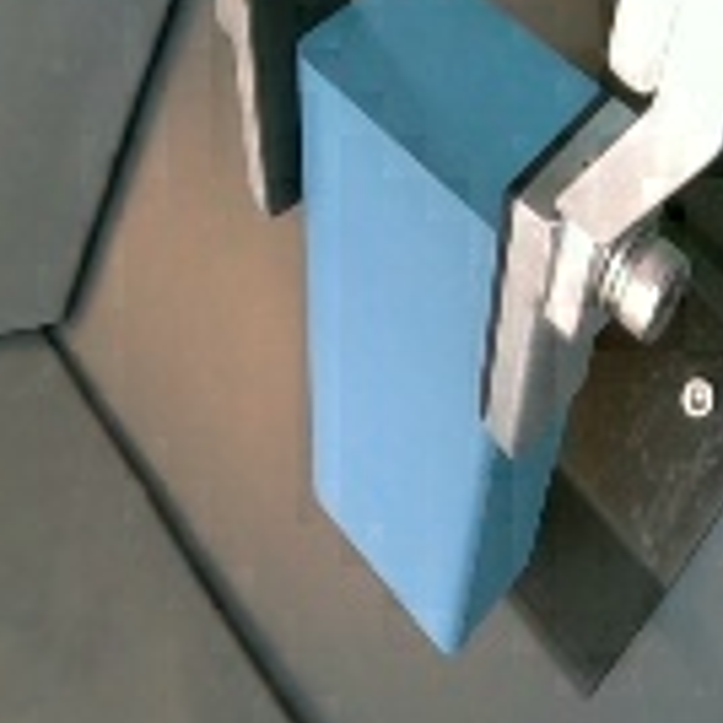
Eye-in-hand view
Input: Which object lies further away from the lens, the block at [412, 288] or the point at [256, 493]?
Output: the point at [256, 493]
Input: Which object lies further away from the lens, the point at [482, 94] or the point at [13, 693]?
Output: the point at [13, 693]
Input: Which object lies further away from the lens, the point at [326, 569] or the point at [24, 256]?
Output: the point at [24, 256]
Input: Which object lies further away from the lens, the point at [434, 202] or the point at [277, 358]?
Output: the point at [277, 358]
Input: How far apart, point to point, are the block at [412, 288] and the point at [326, 569]? Round it.
Output: 9 in
